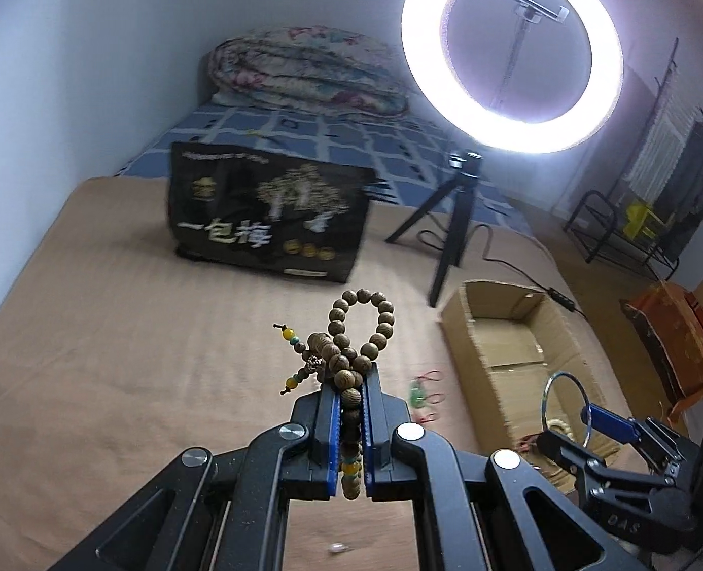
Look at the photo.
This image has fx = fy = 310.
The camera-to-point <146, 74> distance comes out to 47 centimetres.
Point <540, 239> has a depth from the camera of 148 centimetres.
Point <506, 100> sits 27 centimetres from the camera.
